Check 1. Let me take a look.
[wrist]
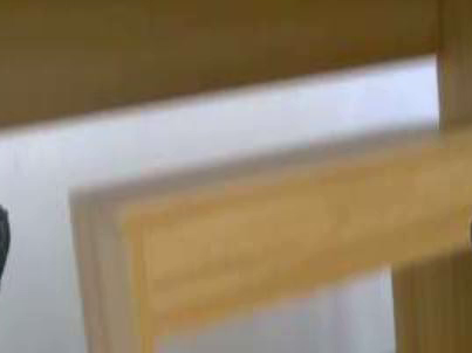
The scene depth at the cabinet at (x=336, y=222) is 527mm.
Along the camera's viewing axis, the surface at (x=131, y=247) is 453mm out.
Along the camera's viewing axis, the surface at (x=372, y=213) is 540mm out.
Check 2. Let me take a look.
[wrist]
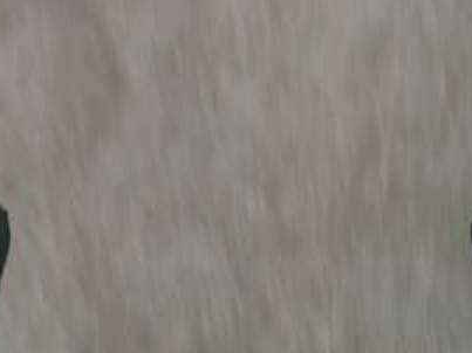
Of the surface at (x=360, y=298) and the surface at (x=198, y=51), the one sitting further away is the surface at (x=198, y=51).
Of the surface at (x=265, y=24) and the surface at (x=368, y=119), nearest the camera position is the surface at (x=368, y=119).
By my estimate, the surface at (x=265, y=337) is 318mm from the camera.
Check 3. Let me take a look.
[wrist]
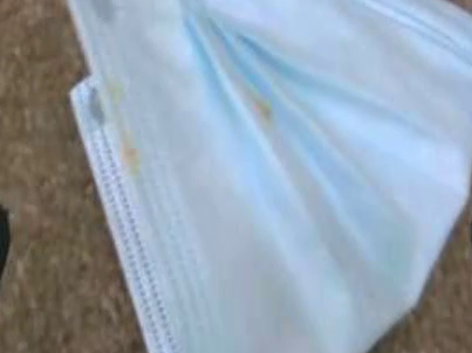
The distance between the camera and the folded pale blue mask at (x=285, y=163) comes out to 145mm.
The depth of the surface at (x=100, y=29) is 153mm.
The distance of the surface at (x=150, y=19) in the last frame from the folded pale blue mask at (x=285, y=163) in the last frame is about 48mm.
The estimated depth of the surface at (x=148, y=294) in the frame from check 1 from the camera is 459mm.
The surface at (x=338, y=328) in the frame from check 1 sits 1235mm from the camera.
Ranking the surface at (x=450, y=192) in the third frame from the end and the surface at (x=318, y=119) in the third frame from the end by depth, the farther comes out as the surface at (x=318, y=119) in the third frame from the end.
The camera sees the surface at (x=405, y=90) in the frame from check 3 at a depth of 161mm.
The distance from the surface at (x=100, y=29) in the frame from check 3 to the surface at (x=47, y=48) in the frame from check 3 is 23mm.
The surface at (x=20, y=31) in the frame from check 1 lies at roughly 655mm from the camera.
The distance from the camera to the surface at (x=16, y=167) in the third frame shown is 153mm.
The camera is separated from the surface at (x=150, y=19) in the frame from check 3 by 156mm.
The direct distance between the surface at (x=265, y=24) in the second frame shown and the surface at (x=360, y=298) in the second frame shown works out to 169mm.
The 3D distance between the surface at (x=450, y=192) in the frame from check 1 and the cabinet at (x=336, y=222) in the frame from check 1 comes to 129mm.
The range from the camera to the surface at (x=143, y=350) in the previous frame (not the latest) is 337mm.
